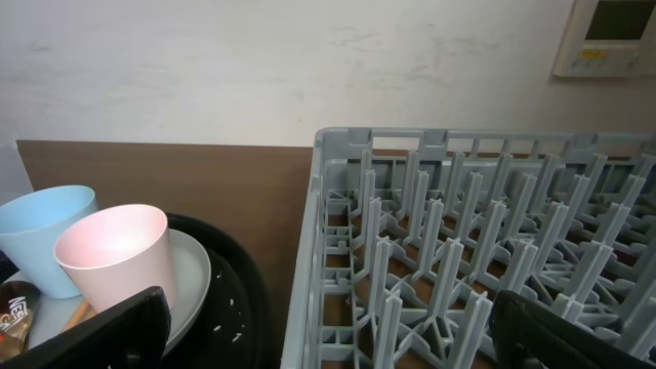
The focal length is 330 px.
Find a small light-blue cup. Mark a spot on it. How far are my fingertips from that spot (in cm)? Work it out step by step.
Where the fingertips would meet: pixel (324, 305), depth ~ 9.5 cm
Small light-blue cup: pixel (42, 213), depth ~ 30.5 cm
Forward = object depth - fingertip depth = 30.5 - 9.5 = 21.0 cm
Right of the fingertips ~ -26.2 cm
Down from the fingertips ~ -0.7 cm
Total distance = sqrt(forward**2 + right**2 + down**2) = sqrt(21.0**2 + (-26.2)**2 + (-0.7)**2) = 33.6 cm
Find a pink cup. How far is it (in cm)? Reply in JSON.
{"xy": [113, 249], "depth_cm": 28.3}
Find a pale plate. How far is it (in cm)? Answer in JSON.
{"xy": [192, 267], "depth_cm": 33.3}
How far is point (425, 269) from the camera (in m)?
0.322
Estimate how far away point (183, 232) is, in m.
0.378
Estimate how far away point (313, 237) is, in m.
0.231
